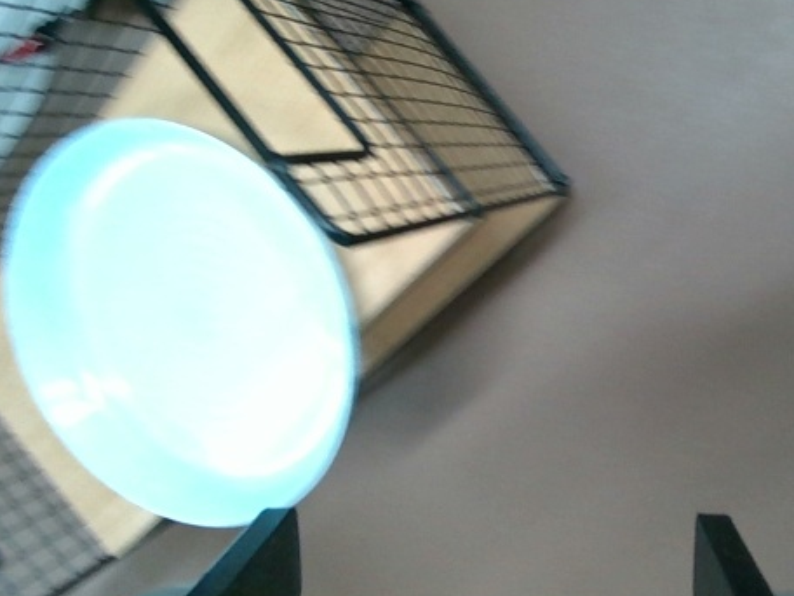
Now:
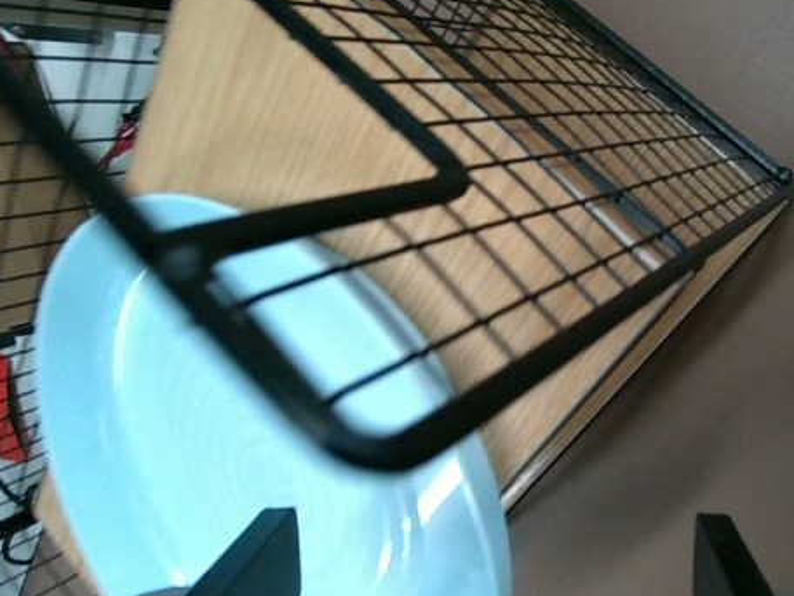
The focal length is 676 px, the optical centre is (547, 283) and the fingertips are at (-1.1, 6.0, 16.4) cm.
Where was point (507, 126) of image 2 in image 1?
[395, 126]
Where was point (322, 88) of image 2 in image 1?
[286, 80]
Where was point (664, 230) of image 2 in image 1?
[470, 196]
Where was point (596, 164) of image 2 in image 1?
[439, 154]
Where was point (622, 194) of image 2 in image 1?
[450, 172]
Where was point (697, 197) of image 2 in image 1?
[498, 182]
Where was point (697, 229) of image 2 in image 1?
[491, 199]
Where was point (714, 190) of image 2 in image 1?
[511, 180]
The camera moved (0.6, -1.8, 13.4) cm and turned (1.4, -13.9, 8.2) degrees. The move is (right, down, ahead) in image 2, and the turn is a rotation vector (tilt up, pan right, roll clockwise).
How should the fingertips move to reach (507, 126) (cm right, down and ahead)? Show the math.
In image 1: (395, 126)
Lens distortion: small
With the camera's turn undone = (395, 126) rotated by (-1.4, 13.9, -8.2) degrees = (542, 158)
Disparity in x = 542 - 507 = 35 px
Pixels from centre = 542 - 547 = -5 px
Depth = (focal length · move right - pixels from centre · move ahead) / disparity = (676 · 0.6 - (-5) · 13.4) / 35 = (405.6 - (-67)) / 35 = 472.6 / 35 = 13.5 cm
Right of the camera = (x - centre x) · depth / focal length = (507 - 547) · 13.5 / 676 = -0.8 cm
Down from the camera = (y - centre y) · depth / focal length = (126 - 283) · 13.5 / 676 = -3.1 cm
Offset = (right, down, depth) - fingertips = (-0.8, -3.1, 13.5) - (-1.1, 6.0, 16.4) = (0.3, -9.1, -2.9) cm
If I closed now, would that point be between the fingertips? no
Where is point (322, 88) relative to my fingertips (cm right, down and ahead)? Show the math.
In image 1: (286, 80)
Lens distortion: small
With the camera's turn undone = (286, 80) rotated by (-1.4, 13.9, -8.2) degrees = (439, 135)
Disparity in x = 439 - 322 = 117 px
Pixels from centre = 439 - 547 = -108 px
Depth = (focal length · move right - pixels from centre · move ahead) / disparity = (676 · 0.6 - (-108) · 13.4) / 117 = (405.6 - (-1447.2)) / 117 = 1852.8 / 117 = 15.8 cm
Right of the camera = (x - centre x) · depth / focal length = (322 - 547) · 15.8 / 676 = -5.3 cm
Down from the camera = (y - centre y) · depth / focal length = (88 - 283) · 15.8 / 676 = -4.6 cm
Offset = (right, down, depth) - fingertips = (-5.3, -4.6, 15.8) - (-1.1, 6.0, 16.4) = (-4.2, -10.6, -0.6) cm
If I closed now, would that point be between the fingertips? no
